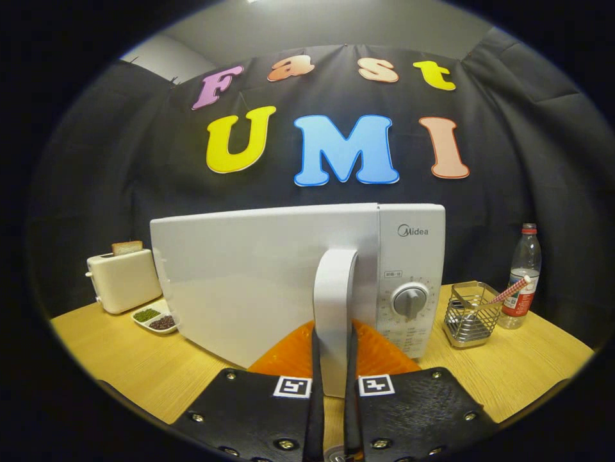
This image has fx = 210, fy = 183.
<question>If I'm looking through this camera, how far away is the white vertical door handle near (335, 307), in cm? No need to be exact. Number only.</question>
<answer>11</answer>
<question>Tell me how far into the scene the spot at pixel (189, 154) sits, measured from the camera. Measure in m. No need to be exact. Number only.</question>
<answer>0.76</answer>
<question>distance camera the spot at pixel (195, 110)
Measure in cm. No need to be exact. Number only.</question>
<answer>78</answer>
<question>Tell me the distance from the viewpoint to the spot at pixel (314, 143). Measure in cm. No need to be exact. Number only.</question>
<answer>67</answer>
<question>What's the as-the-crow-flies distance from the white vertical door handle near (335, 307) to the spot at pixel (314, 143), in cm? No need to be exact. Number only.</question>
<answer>68</answer>
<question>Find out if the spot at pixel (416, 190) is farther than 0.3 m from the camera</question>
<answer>Yep</answer>
